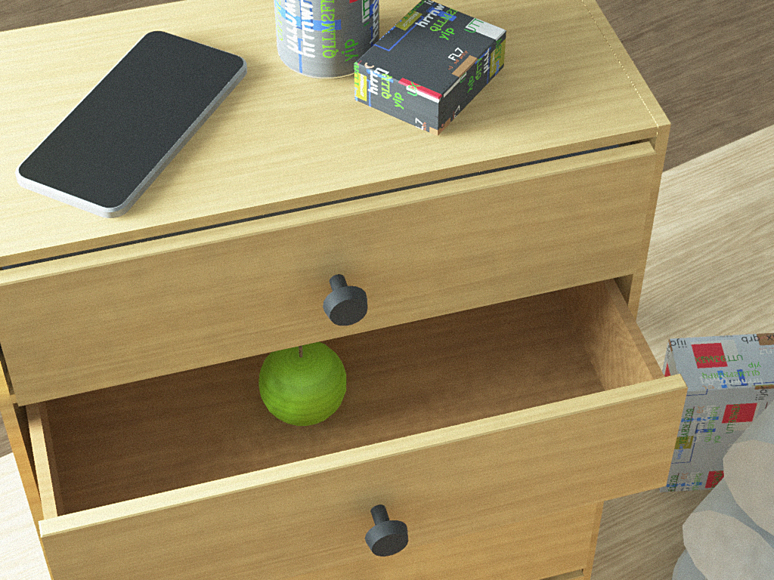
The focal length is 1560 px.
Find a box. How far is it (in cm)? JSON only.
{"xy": [429, 66], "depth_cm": 95.1}
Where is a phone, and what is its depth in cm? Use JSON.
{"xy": [131, 124], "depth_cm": 94.9}
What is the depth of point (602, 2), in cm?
342.5
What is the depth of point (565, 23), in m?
1.028
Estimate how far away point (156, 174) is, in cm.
92.5
